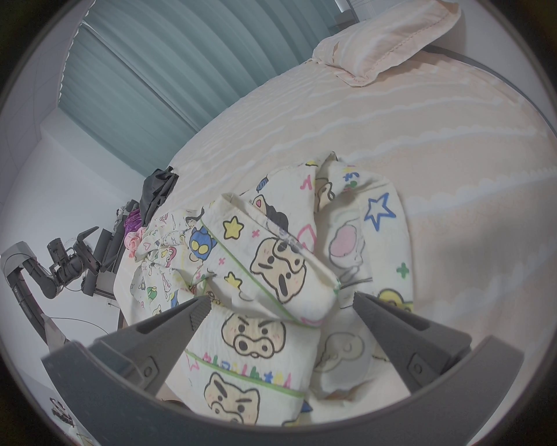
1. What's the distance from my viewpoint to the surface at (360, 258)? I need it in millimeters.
101 mm or so.
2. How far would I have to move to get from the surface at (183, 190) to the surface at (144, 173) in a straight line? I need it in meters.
It's about 2.558 m.
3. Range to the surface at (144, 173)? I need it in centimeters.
Somewhere near 192.6 cm.
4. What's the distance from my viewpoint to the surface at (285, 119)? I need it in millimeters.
It's 275 mm away.
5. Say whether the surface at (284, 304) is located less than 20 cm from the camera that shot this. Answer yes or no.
yes
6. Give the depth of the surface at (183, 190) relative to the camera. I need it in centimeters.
It's about 42.2 cm away.
